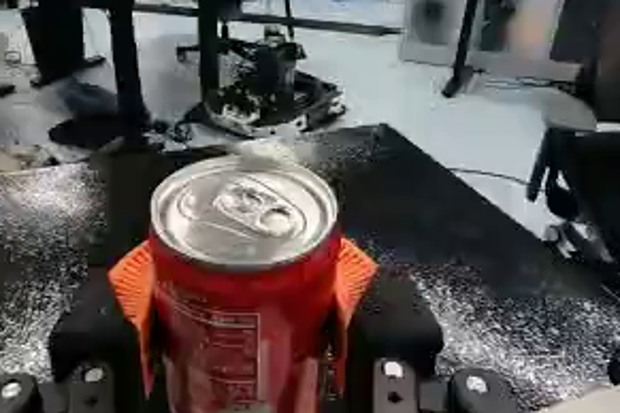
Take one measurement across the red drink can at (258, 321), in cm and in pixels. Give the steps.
Physical size ≈ 4.7 cm
Edges: (160, 321), (324, 321)
Size in pixels = 324 − 160 = 164 px
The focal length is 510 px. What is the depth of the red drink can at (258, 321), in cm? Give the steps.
Depth = focal length × physical size / size in pixels = 510 × 4.7 / 164 = 14.6 cm
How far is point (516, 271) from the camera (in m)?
0.34
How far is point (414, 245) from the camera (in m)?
0.37
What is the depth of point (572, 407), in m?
0.25
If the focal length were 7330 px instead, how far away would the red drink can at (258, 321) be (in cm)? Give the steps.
Depth = focal length × physical size / size in pixels = 7330 × 4.7 / 164 = 210.1 cm
